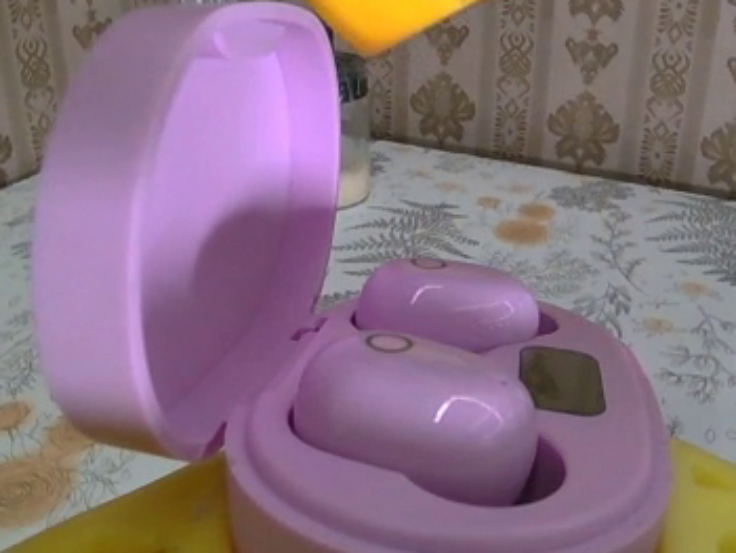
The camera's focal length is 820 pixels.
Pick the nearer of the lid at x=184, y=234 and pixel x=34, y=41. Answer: lid at x=184, y=234
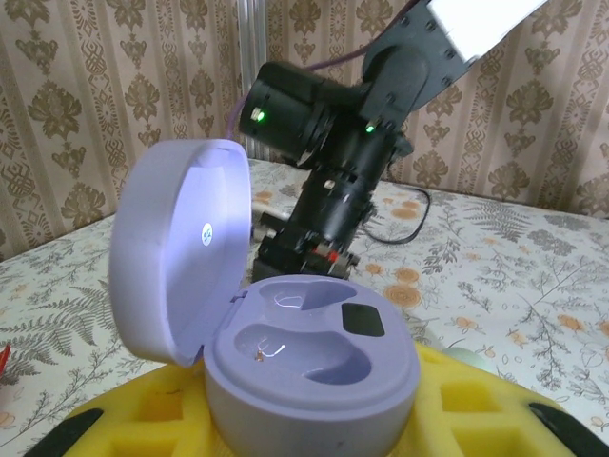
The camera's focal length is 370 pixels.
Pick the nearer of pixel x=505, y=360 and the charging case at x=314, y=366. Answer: charging case at x=314, y=366
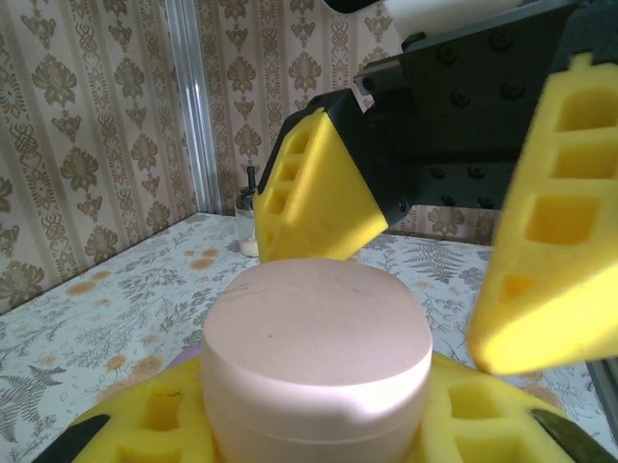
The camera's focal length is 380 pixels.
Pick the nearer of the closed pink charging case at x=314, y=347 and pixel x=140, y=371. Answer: closed pink charging case at x=314, y=347
